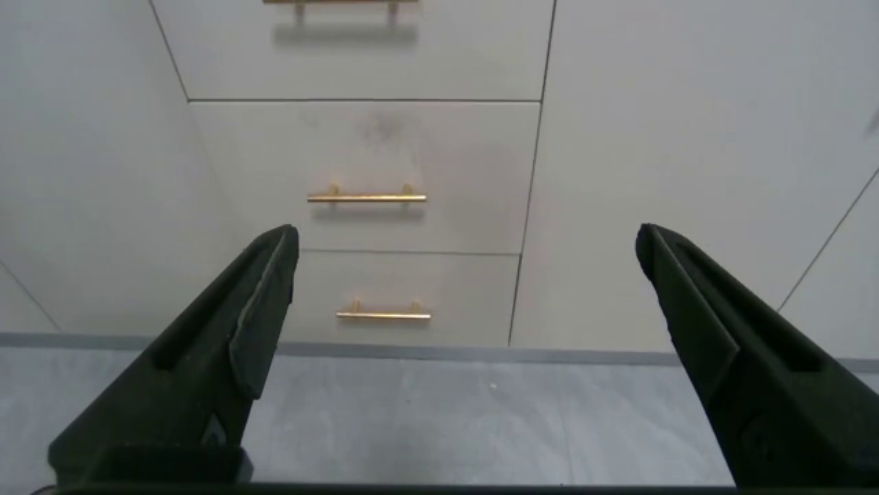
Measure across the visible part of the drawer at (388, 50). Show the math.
True size ≈ 40.6 cm
Opposite edges: (170, 50), (545, 50)
Size in the image = 545 − 170 = 375 px
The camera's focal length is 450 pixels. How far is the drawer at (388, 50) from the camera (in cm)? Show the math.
Depth = focal length × true size / size in the image = 450 × 40.6 / 375 = 48.7 cm
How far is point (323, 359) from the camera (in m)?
0.833
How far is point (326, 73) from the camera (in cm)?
49.8
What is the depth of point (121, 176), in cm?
60.4
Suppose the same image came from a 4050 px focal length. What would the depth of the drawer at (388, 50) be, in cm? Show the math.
Depth = focal length × true size / size in the image = 4050 × 40.6 / 375 = 438.5 cm
